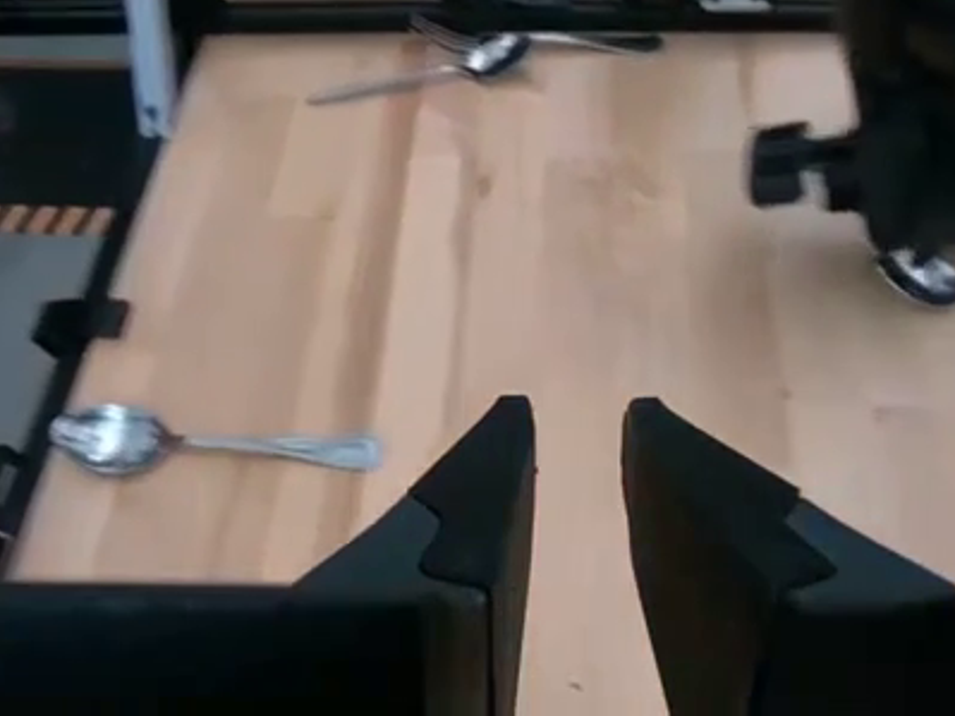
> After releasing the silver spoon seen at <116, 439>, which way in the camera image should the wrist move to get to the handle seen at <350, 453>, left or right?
right
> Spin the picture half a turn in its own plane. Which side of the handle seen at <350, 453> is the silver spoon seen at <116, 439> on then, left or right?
right
